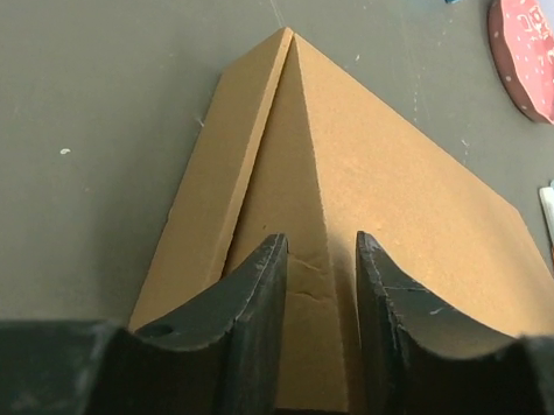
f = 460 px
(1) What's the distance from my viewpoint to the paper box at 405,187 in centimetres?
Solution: 21.7 cm
